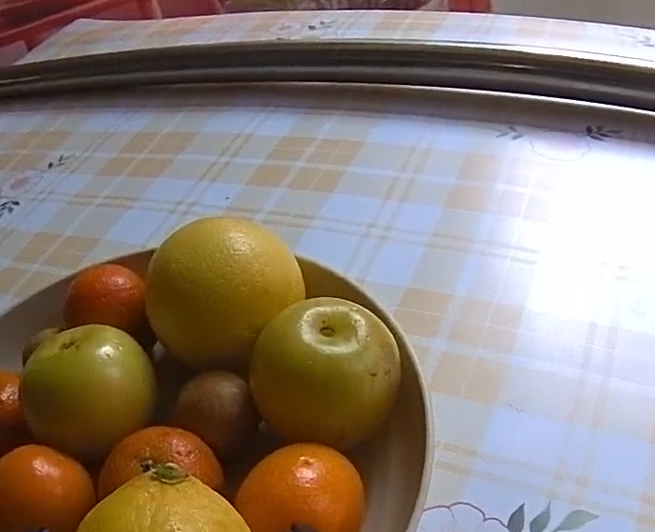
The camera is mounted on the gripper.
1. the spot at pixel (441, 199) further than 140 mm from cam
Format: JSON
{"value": true}
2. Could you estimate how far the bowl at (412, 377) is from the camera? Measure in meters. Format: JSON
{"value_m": 0.212}
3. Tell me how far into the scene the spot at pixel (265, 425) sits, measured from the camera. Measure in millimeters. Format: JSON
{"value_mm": 214}
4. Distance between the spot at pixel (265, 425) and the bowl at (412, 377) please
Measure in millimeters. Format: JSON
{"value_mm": 48}
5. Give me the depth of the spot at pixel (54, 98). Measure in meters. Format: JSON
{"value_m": 0.516}
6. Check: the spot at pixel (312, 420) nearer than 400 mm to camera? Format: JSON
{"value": true}
